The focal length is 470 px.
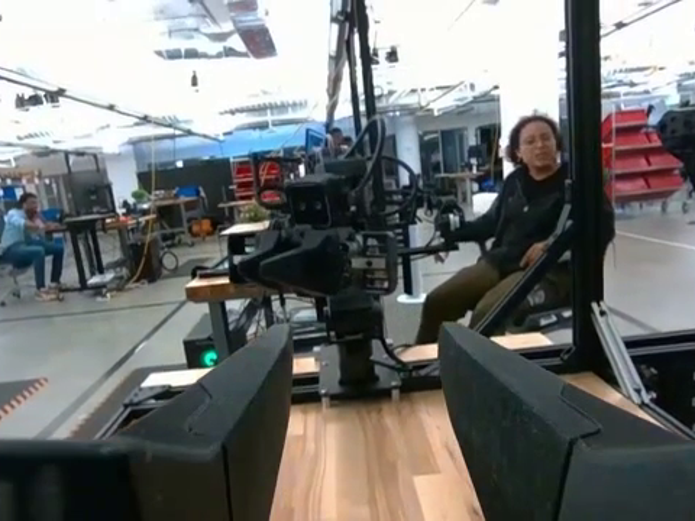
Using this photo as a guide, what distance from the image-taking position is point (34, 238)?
5.379 m

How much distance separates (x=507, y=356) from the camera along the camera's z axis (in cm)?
8.8

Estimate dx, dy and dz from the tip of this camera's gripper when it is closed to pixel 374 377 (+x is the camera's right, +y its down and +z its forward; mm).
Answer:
(36, 167, 642)

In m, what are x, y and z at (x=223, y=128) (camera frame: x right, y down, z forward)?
(-1.546, -1.648, 5.787)

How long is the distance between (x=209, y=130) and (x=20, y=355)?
10.751 ft

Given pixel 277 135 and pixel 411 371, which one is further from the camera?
pixel 277 135

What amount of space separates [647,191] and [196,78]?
542.5 cm

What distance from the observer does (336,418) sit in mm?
693

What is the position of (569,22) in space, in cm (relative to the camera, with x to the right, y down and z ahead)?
(30.0, -32.2, 64.3)

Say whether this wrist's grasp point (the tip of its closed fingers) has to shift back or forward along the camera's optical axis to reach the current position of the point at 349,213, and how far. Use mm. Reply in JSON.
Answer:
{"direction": "forward", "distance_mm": 374}

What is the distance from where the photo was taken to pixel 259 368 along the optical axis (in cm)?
7.9

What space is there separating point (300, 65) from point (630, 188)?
13.328 feet

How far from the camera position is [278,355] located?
3.36 inches

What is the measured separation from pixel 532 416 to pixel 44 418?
3383 millimetres

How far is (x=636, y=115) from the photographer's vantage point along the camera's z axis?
17.147 feet

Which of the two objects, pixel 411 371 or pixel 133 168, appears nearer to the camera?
pixel 411 371

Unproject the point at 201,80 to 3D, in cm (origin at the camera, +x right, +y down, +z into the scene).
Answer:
(-177.5, -219.3, 563.7)

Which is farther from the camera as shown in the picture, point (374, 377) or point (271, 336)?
point (374, 377)

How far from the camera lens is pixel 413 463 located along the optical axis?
1.869 feet

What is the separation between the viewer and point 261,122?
18.963ft

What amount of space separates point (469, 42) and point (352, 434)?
18.000 feet

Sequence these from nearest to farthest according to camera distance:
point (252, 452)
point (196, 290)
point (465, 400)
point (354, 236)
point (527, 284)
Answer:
point (252, 452) → point (465, 400) → point (354, 236) → point (527, 284) → point (196, 290)

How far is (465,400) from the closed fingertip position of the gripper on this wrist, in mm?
26

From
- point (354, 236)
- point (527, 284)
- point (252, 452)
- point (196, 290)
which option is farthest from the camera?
point (196, 290)

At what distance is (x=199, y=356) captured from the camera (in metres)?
2.404

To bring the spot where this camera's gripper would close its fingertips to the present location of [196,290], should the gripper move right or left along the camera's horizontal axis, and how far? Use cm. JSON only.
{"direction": "left", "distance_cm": 59.4}

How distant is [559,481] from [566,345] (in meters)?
0.823
